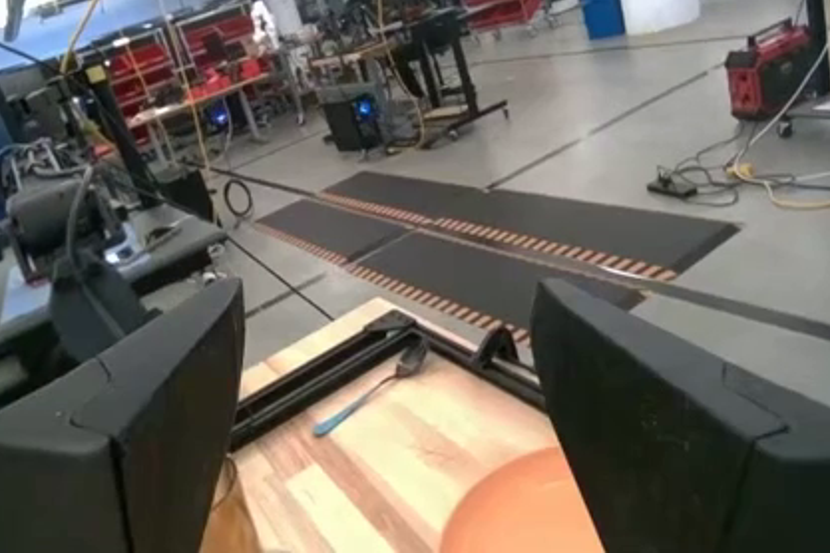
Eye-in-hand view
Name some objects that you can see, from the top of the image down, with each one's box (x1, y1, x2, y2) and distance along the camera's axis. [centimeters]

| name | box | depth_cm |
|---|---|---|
| red storage rack | [177, 2, 255, 70] | 609.7 |
| red portable generator | [725, 18, 818, 121] | 357.8 |
| red storage rack | [105, 30, 175, 143] | 599.0 |
| black floor mat | [324, 173, 738, 278] | 292.4 |
| black floor mat | [257, 199, 408, 263] | 445.9 |
| black floor mat | [356, 233, 643, 330] | 328.3 |
| spoon with blue handle | [312, 340, 428, 438] | 89.7 |
| orange plate | [440, 448, 603, 553] | 61.9 |

